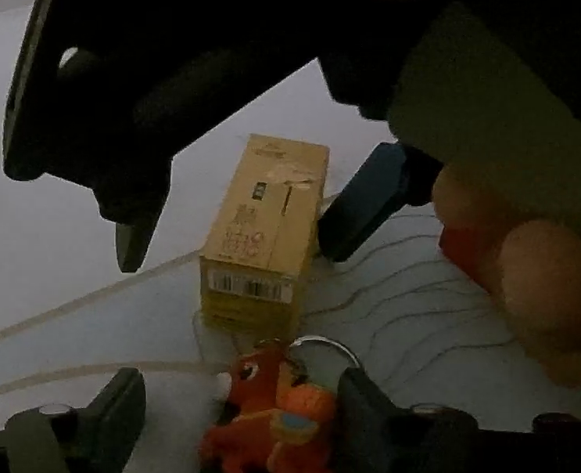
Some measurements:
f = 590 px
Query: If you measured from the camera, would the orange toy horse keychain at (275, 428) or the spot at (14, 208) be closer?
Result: The orange toy horse keychain at (275, 428).
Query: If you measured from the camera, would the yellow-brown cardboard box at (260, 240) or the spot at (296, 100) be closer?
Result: The yellow-brown cardboard box at (260, 240).
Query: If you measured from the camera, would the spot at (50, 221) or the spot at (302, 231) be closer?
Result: The spot at (302, 231).
